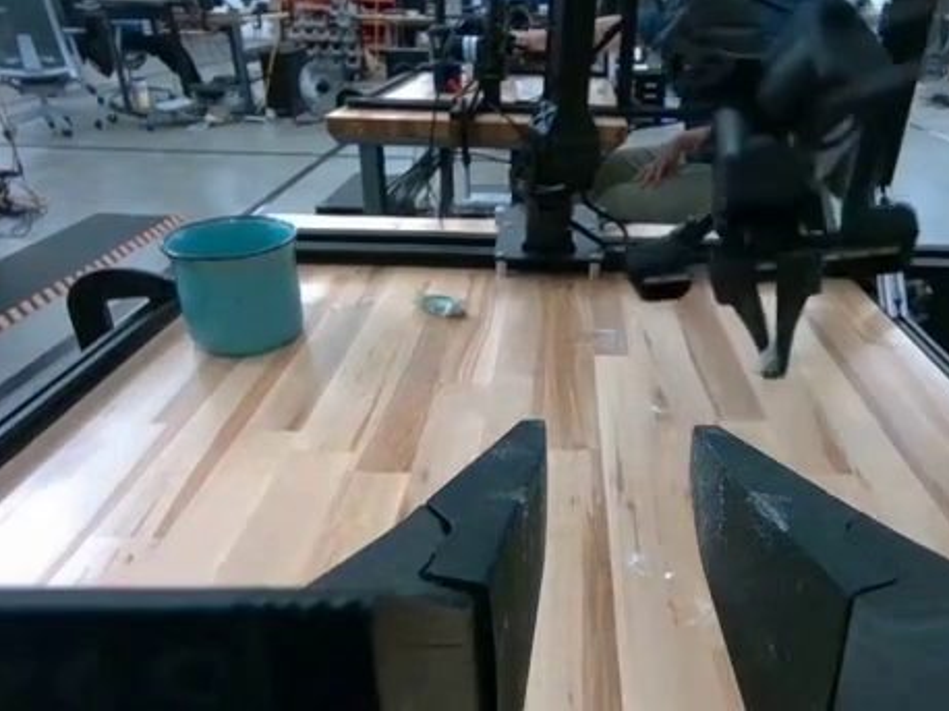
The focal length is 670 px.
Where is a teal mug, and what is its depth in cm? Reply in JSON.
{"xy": [237, 330], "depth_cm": 57.9}
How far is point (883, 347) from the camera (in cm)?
63.8
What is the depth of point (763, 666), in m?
0.078
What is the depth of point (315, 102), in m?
5.118
